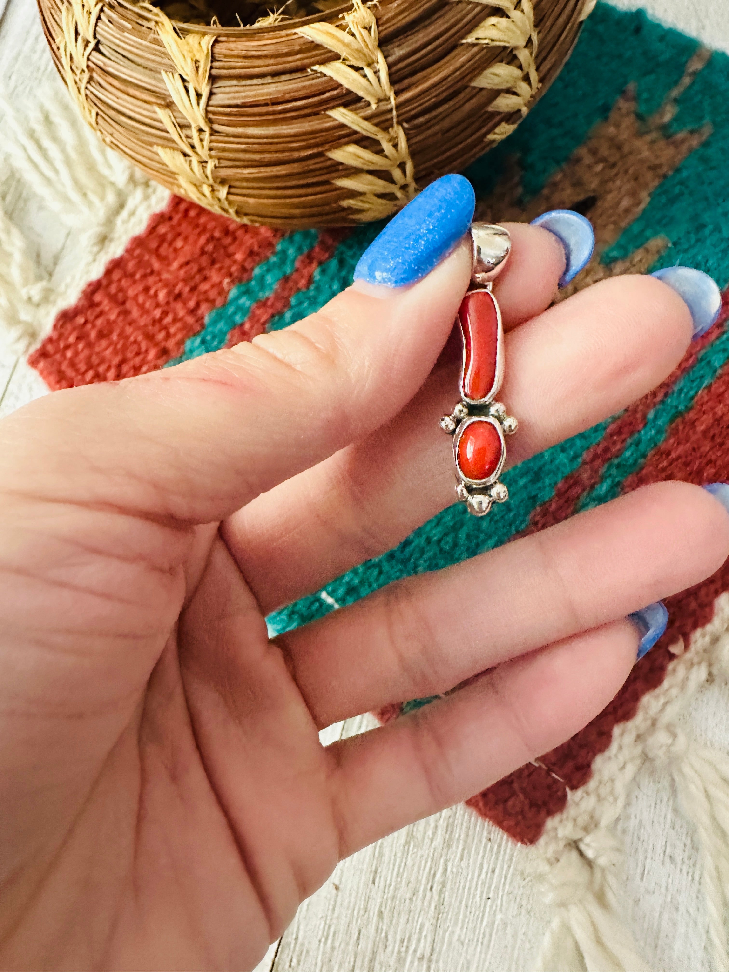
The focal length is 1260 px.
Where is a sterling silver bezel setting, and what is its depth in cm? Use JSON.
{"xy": [487, 406], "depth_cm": 19.6}
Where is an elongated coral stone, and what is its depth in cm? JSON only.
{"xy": [479, 345], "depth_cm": 19.3}
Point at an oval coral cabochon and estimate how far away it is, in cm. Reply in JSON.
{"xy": [479, 450], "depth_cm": 19.6}
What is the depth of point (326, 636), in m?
0.224
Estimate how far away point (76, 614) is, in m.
0.180
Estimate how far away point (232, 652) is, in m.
0.216
